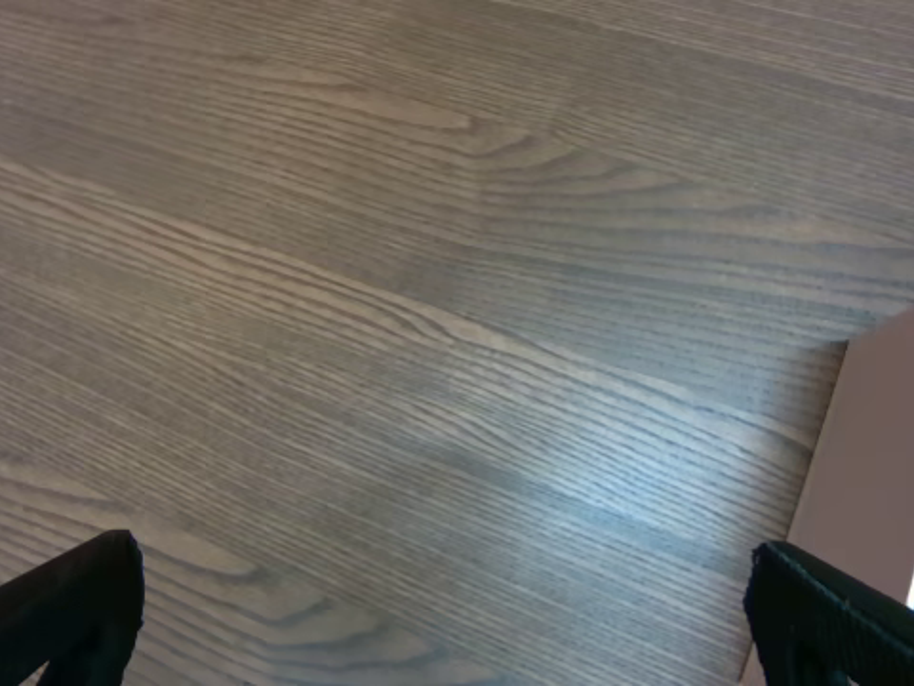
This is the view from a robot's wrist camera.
Relative to the gripper, how far over to the left or right is the box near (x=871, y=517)? Report lengths in inches.
Answer:
Right by 6.5 inches.
Compute the distance along the gripper's forward axis from the finger tips to the box. Report lengths in inches.
Answer:
~4.5 inches.
